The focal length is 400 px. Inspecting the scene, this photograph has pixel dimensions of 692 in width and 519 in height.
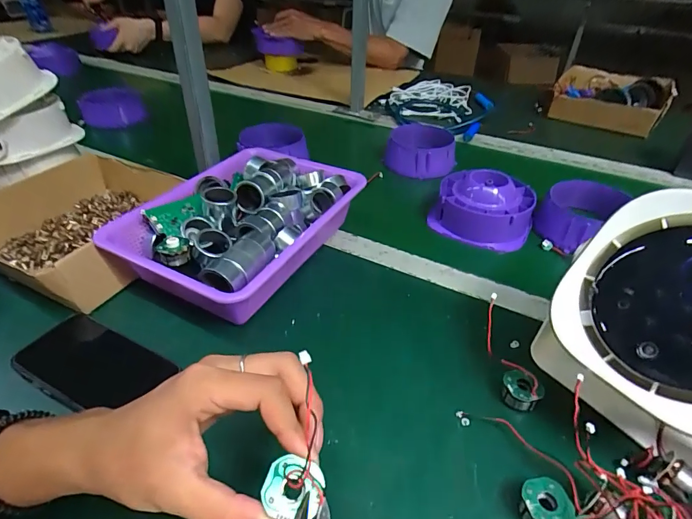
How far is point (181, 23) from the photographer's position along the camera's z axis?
0.415 meters

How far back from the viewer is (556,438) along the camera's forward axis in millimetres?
336

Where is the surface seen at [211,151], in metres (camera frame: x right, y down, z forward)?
(-0.179, -0.144, 0.534)

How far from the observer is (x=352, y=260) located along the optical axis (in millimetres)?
509

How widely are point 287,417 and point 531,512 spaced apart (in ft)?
0.614

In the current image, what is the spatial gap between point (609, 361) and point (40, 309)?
0.525m

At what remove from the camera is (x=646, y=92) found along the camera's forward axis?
0.822 meters

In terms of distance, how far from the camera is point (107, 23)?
1078 mm

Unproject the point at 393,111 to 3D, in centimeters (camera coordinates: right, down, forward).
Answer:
(10.0, -31.1, 84.7)

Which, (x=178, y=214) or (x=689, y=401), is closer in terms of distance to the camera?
(x=689, y=401)

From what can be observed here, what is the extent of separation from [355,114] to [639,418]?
0.685 m

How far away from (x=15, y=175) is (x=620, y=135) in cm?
102.6

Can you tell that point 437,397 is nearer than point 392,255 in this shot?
Yes

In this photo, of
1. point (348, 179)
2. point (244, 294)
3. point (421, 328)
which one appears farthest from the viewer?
point (348, 179)

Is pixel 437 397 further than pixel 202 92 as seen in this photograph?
No

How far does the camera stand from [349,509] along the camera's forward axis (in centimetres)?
28.9

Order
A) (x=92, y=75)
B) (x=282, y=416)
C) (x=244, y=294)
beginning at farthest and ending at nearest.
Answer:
(x=92, y=75)
(x=244, y=294)
(x=282, y=416)

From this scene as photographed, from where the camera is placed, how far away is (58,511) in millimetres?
270

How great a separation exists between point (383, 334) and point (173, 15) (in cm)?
39.7

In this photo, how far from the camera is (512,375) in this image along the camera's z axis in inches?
14.09

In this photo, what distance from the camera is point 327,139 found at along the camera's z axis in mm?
904

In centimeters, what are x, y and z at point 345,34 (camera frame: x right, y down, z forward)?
(-0.1, -48.5, 87.0)

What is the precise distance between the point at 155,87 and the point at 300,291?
918mm
